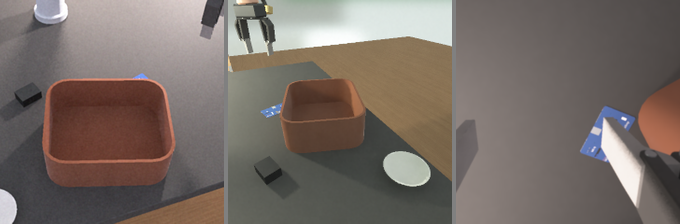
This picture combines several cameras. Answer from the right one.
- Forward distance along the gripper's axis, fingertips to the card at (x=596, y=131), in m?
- I'd say 0.151 m.
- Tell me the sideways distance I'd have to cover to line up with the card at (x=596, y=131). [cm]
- Roughly 8.9 cm to the right for the card at (x=596, y=131).
